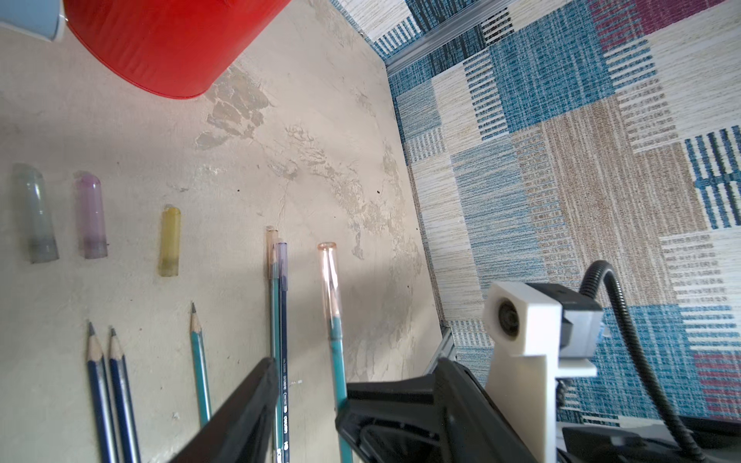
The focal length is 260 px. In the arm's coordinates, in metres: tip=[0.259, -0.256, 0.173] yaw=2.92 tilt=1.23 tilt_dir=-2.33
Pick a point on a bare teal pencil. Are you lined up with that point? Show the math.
Bare teal pencil: at (197, 335)
Where the gripper would land if lowered straight down: (165, 369)
Gap right in the image ≈ 0.013 m
Gap up in the image ≈ 0.021 m
Image right, in the arm's axes = (cos(yaw), sin(yaw)) = (cos(2.92), sin(2.92)) = (-0.976, 0.220)
Image up, in the arm's axes = (-sin(yaw), cos(yaw)) = (-0.220, -0.976)
Move = gap right × image right + gap up × image up = 0.013 × (-0.976, 0.220) + 0.021 × (-0.220, -0.976) = (-0.017, -0.018) m
Goal = tip + move = (0.259, -0.256) + (-0.017, -0.018) = (0.242, -0.274) m
Length of the move = √((-0.017)² + (-0.018)²) = 0.025 m
Lined up (within 0.02 m)? 0.025 ≥ 0.02, so no
